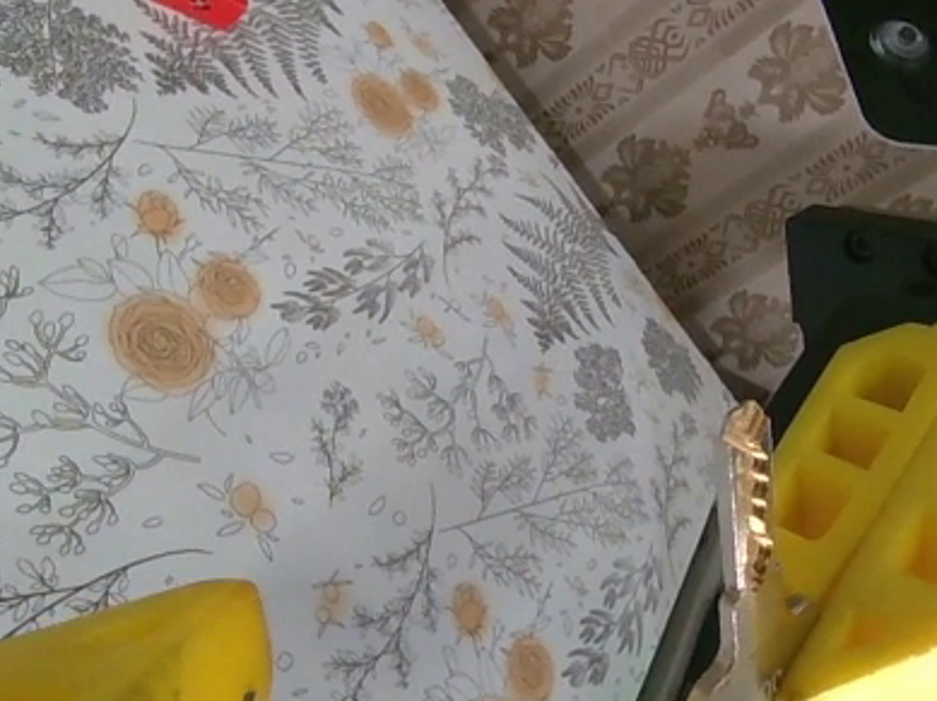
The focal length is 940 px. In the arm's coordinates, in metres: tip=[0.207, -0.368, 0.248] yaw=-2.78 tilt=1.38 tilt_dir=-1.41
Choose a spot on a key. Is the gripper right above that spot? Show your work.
Key: pixel (750, 588)
Spot straight below the gripper: below the picture
Error right in the picture ~ 0.027 m
Error up in the picture ~ 0.015 m
Picture right, in the arm's axes = (cos(yaw), sin(yaw)) = (cos(-2.78), sin(-2.78)) = (-0.935, -0.354)
Picture up, in the arm's axes = (-sin(yaw), cos(yaw)) = (0.354, -0.935)
Move = error right * picture right + error up * picture up = 0.027 * (-0.935, -0.354) + 0.015 * (0.354, -0.935) = (-0.020, -0.024) m
Target = tip + move = (0.207, -0.368) + (-0.020, -0.024) = (0.187, -0.392) m
Distance to move = sqrt((-0.020)**2 + (-0.024)**2) = 0.031 m
Lined up (within 0.02 m)? 0.031 >= 0.02, so no
